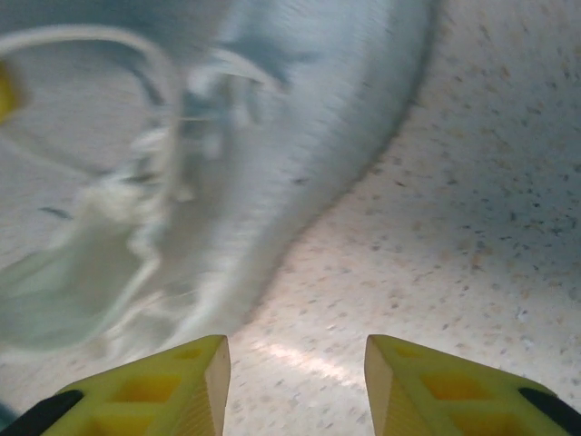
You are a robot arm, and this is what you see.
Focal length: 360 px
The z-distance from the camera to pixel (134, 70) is 9 in.
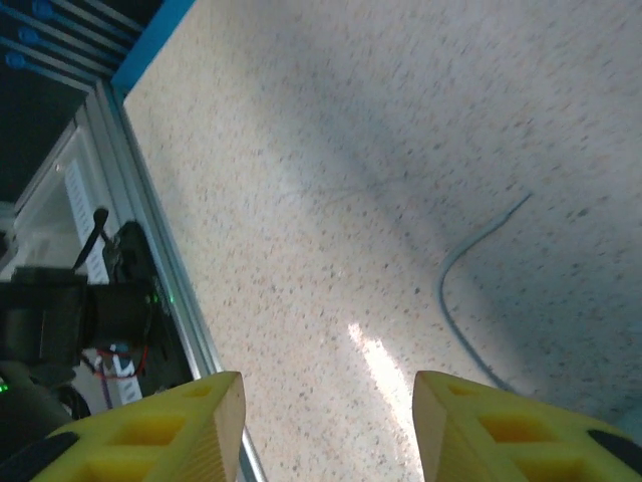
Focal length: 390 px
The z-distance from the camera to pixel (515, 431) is 3 in.
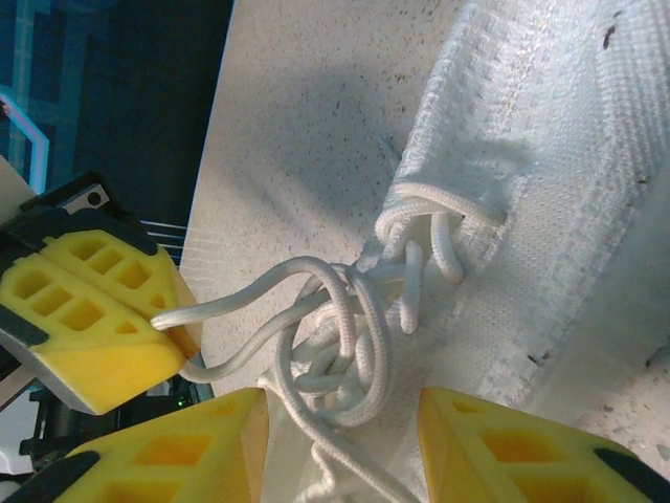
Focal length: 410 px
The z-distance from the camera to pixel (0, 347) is 6 in.
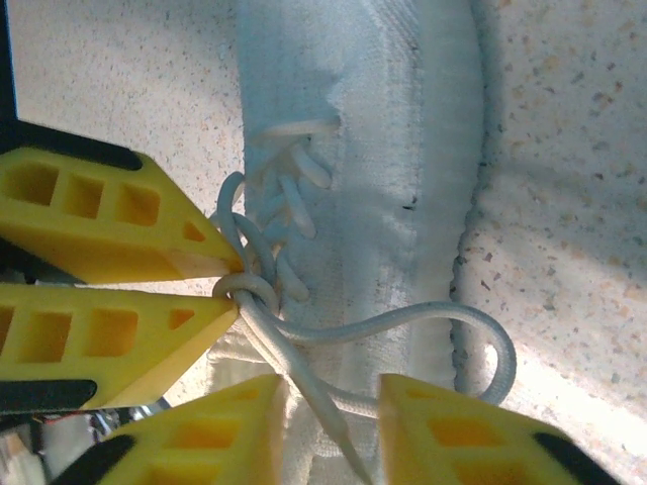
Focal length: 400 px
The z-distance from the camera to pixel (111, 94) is 12 in.
